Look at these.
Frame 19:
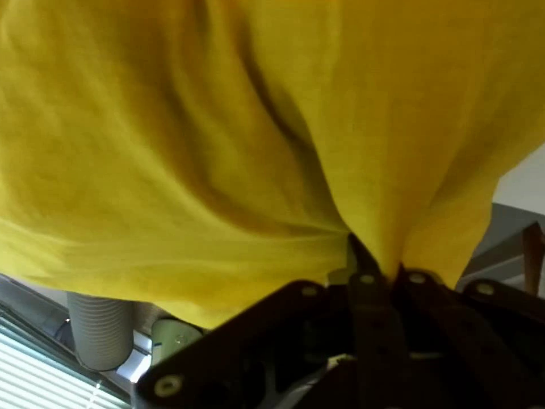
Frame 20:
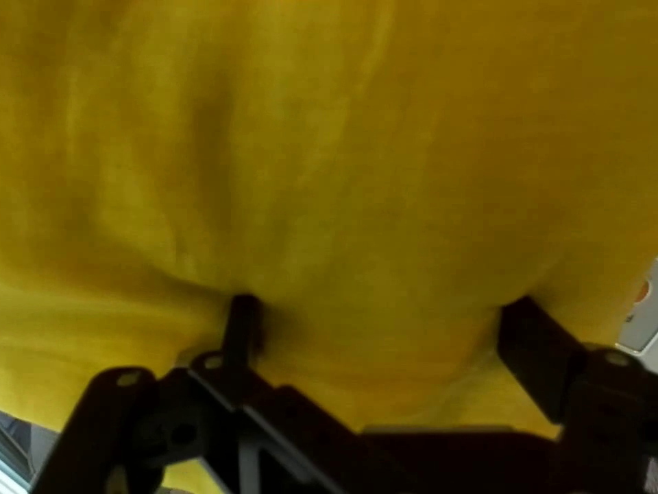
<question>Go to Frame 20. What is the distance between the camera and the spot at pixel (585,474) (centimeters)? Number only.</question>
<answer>7.7</answer>
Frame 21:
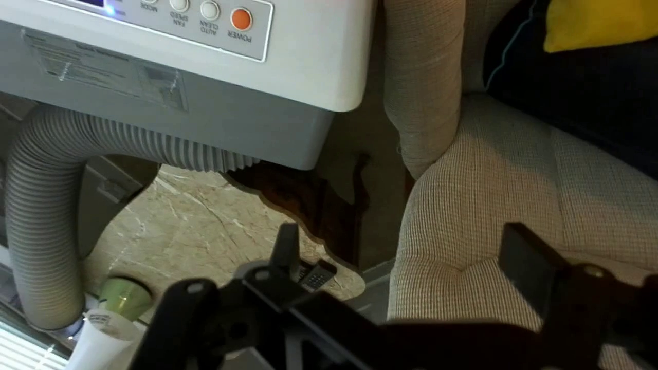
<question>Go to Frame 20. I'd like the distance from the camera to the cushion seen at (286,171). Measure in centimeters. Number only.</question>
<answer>12.7</answer>
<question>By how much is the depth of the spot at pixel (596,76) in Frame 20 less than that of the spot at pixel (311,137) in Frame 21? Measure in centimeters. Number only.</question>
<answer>29.5</answer>
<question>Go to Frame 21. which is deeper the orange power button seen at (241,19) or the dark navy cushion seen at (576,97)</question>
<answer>dark navy cushion</answer>
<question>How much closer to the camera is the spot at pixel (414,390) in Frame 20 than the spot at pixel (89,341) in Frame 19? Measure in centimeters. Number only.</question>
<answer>79.6</answer>
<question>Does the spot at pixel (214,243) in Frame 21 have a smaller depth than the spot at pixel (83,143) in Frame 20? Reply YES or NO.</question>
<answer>NO</answer>
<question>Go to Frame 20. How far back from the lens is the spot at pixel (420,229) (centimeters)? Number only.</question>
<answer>13.1</answer>
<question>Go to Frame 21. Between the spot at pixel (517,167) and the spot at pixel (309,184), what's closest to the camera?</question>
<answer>spot at pixel (517,167)</answer>
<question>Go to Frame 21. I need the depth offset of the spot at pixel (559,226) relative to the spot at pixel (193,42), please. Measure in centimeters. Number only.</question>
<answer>28.0</answer>
